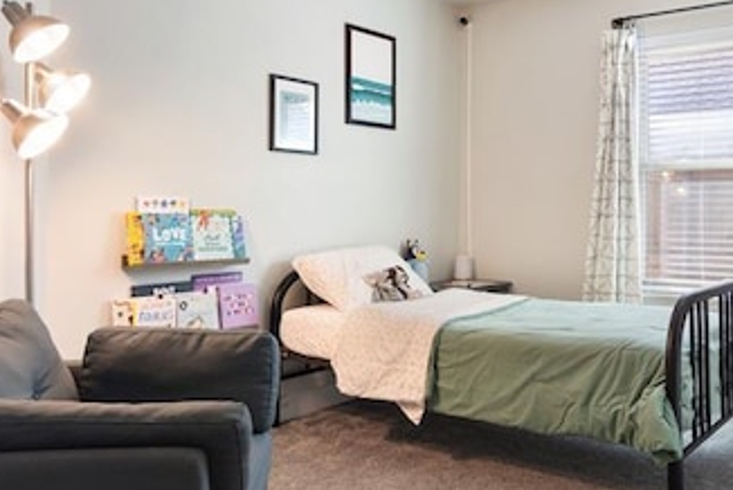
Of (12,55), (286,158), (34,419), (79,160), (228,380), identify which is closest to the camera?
(34,419)

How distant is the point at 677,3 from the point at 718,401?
2451mm

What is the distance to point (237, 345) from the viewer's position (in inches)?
86.4

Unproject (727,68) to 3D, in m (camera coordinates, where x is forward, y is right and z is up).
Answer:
(3.71, 2.11, 1.04)

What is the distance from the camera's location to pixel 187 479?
137 cm

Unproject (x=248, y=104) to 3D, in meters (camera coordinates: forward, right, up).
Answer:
(3.79, -0.59, 0.74)

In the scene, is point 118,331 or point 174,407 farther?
point 118,331

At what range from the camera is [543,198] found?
4559 millimetres

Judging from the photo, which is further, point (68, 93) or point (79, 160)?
point (79, 160)

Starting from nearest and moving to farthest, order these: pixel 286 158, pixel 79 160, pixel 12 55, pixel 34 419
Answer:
pixel 34 419 < pixel 12 55 < pixel 79 160 < pixel 286 158

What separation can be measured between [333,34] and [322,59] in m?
0.18

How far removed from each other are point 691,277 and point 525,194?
1.28 meters

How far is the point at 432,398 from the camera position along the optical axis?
9.87 ft

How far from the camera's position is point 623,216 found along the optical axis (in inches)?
158

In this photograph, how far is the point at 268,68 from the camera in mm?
3870

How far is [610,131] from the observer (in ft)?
13.3

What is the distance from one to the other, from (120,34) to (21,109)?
982 mm

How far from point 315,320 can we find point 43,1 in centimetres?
179

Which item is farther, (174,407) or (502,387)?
(502,387)

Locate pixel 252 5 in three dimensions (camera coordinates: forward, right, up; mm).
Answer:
(3790, -568, 1262)

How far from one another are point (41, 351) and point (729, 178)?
3.51 metres

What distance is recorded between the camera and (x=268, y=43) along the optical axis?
3.86 metres

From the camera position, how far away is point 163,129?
11.3 ft
